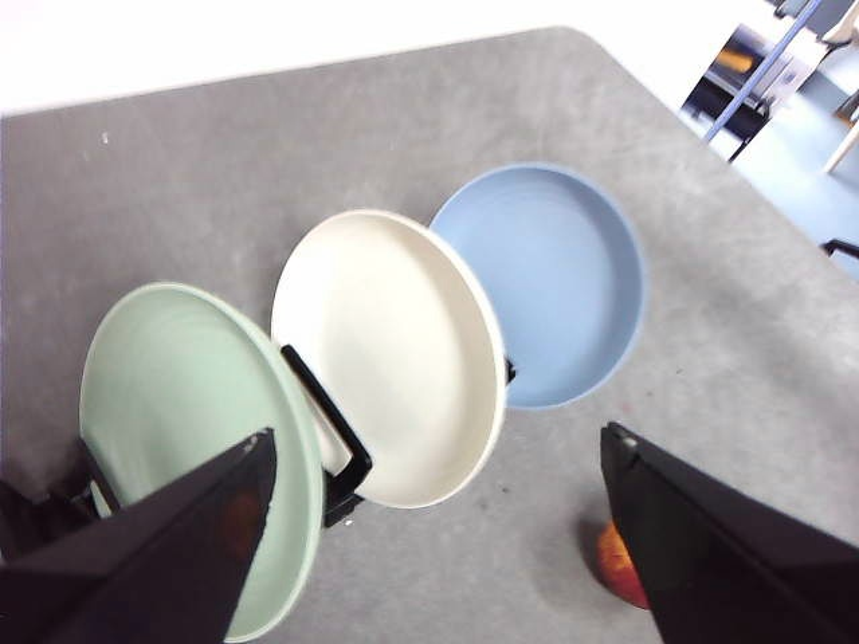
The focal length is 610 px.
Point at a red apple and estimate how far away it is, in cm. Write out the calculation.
Pixel: (619, 573)
Endpoints: (601, 533), (632, 604)
Size in pixels = √((632 − 601)² + (604 − 533)²) = 77 px
True size ≈ 5.6 cm
Depth = focal length × true size ÷ size in pixels = 610 × 5.6 ÷ 77 = 44.4 cm
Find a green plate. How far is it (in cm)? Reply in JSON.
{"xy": [183, 376], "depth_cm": 37.1}
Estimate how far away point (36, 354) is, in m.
0.450
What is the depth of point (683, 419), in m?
0.593
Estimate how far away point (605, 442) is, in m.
0.132
